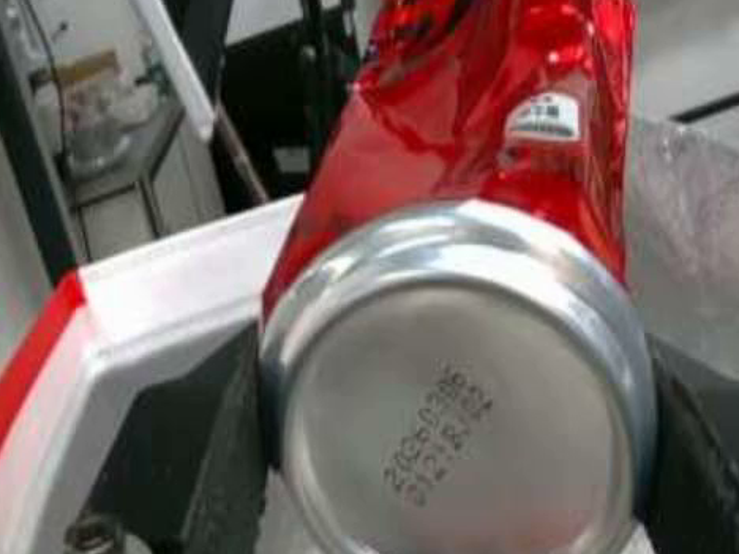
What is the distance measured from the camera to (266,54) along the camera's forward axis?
2.710m

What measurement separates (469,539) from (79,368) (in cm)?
19.1

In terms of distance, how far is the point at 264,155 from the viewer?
2.767m

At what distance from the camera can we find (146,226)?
176.6cm

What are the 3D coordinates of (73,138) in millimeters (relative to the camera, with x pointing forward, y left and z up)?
(1749, 668, 233)

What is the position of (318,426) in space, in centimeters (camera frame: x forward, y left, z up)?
(12.1, 0.8, -1.8)

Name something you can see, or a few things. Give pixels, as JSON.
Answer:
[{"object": "dented red metal drink can", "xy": [482, 297]}]

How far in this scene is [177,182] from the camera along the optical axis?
2.096 meters

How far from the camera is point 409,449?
0.122 meters

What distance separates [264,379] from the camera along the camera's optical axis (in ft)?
0.401

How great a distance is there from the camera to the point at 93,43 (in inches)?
94.80

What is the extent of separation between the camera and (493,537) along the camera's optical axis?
0.123 m
